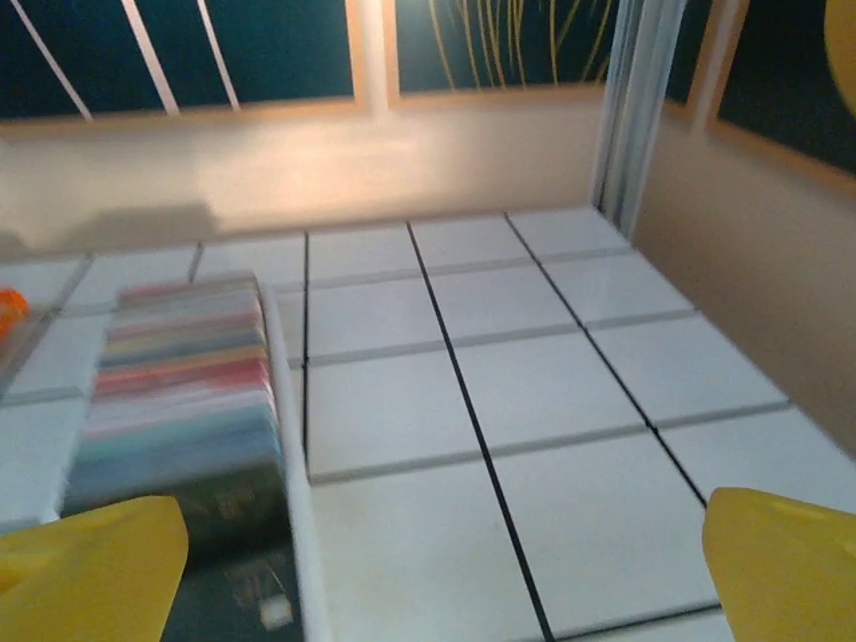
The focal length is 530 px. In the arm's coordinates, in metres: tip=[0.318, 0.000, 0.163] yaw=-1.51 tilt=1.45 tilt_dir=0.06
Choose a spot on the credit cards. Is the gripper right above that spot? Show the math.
Credit cards: pixel (189, 381)
Going straight down, the gripper lands: below the picture
Gap right in the picture ≈ -0.124 m
Gap up in the picture ≈ 0.146 m
Picture right, in the arm's axes = (cos(yaw), sin(yaw)) = (cos(-1.51), sin(-1.51)) = (0.061, -0.998)
Picture up, in the arm's axes = (-sin(yaw), cos(yaw)) = (0.998, 0.061)
Move = gap right * picture right + gap up * picture up = -0.124 * (0.061, -0.998) + 0.146 * (0.998, 0.061) = (0.138, 0.133) m
Goal = tip + move = (0.318, 0.000) + (0.138, 0.133) = (0.456, 0.133) m
Distance to move = sqrt(0.138^2 + 0.133^2) = 0.192 m
Lined up (within 0.02 m)? 0.192 >= 0.02, so no
